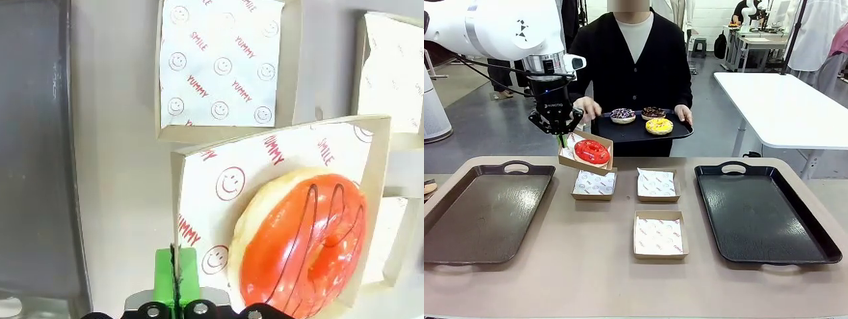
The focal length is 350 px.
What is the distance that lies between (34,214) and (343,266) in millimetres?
317

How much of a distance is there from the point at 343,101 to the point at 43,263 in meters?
0.394

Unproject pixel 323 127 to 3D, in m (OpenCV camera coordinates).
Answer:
(0.054, -0.015, 0.164)

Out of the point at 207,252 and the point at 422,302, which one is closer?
the point at 207,252

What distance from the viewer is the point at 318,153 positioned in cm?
16.9

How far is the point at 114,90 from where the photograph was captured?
32.9cm

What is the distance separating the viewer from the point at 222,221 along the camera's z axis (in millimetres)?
162

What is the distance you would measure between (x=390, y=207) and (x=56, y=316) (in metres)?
0.455

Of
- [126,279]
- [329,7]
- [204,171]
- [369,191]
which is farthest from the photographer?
[126,279]

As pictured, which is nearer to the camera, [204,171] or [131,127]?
[204,171]

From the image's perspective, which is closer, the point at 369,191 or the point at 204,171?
the point at 204,171

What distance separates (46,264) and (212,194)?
0.313 metres

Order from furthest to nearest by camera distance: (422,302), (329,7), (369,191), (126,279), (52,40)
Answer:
(422,302), (126,279), (329,7), (52,40), (369,191)

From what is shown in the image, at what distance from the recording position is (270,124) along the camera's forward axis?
1.186 feet

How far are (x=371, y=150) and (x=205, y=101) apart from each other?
0.638 ft

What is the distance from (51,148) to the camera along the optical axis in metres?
0.330

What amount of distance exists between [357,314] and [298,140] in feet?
1.491

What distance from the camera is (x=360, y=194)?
17.7 centimetres

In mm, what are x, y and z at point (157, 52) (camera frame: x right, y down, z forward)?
(-51, -102, 322)

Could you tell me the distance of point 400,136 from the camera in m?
0.387

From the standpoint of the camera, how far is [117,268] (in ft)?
1.275

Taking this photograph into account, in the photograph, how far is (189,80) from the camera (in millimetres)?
336

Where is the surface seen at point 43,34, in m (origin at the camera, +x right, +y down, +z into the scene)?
(-0.162, -0.122, 0.296)
